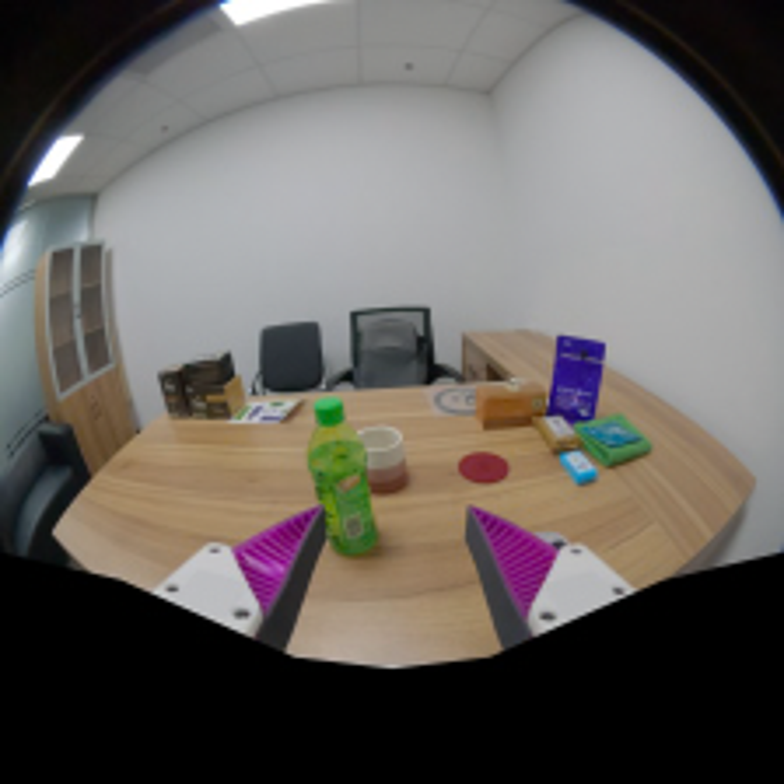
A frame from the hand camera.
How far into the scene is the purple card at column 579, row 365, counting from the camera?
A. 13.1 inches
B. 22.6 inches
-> B
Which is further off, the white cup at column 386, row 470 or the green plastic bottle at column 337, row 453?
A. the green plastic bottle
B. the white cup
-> B
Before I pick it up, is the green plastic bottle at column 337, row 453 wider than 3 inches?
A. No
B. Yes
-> A
